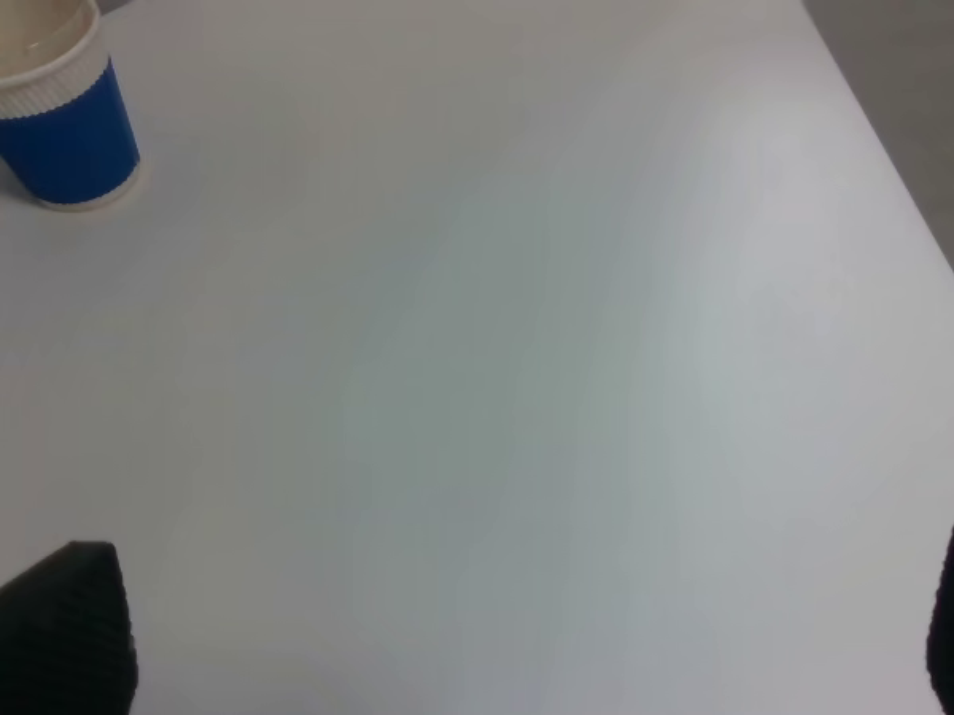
Input: L/R offset to the blue-and-white cup at [69, 146] from the tips?
A. 202 millimeters right
B. 202 millimeters left
Output: B. 202 millimeters left
Input: How far to go forward till I'm level with the blue-and-white cup at [69, 146]?
A. 587 millimeters
B. 351 millimeters
Output: B. 351 millimeters
